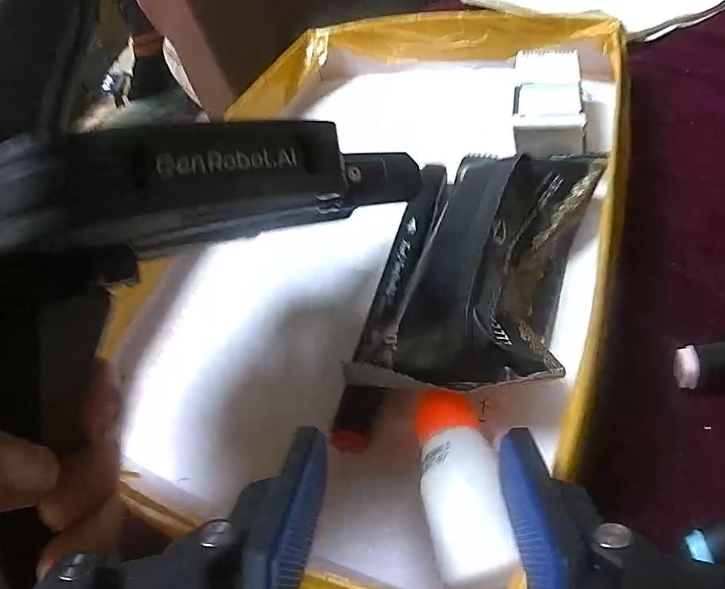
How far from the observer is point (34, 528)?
9.9 cm

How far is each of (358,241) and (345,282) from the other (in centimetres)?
2.5

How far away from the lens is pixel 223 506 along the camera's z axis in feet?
0.585

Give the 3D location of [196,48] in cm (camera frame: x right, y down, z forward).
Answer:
(-43.1, -61.9, 109.8)

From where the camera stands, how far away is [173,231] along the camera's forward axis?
0.100 meters

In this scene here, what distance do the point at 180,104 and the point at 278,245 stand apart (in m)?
1.455

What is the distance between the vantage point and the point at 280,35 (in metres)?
1.208

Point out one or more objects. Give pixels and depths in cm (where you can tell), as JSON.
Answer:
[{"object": "black foil packet", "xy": [498, 270], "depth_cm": 15.6}, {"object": "yellow-rimmed tray", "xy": [610, 140]}, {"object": "orange cap", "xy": [446, 413], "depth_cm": 14.7}]

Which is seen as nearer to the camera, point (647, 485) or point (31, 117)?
point (31, 117)

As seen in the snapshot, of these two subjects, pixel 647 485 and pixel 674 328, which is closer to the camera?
pixel 647 485

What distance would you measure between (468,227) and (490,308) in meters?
0.037

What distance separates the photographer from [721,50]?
24.9 centimetres

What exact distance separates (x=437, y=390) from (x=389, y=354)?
0.021 m

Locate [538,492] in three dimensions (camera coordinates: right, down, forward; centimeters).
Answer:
(3.5, 4.0, 9.0)

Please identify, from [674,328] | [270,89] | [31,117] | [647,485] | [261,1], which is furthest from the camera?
[261,1]

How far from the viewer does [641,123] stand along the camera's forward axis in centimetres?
23.4

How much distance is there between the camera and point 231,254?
266 millimetres

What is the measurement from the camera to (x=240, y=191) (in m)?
0.096
